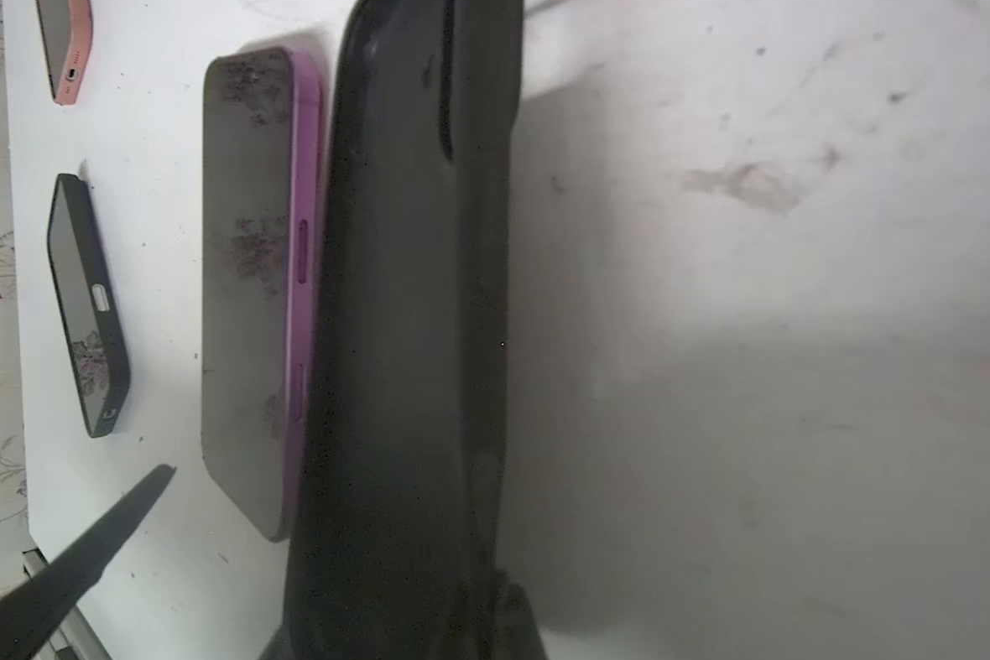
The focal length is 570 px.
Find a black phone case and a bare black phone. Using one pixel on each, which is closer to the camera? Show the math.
Black phone case: pixel (70, 189), depth ~ 35.5 cm
Bare black phone: pixel (97, 353), depth ~ 31.9 cm
Depths: 31.9 < 35.5
Closer to the camera: bare black phone
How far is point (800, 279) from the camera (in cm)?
8.2
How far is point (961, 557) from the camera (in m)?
0.071
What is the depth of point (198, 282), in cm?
23.9
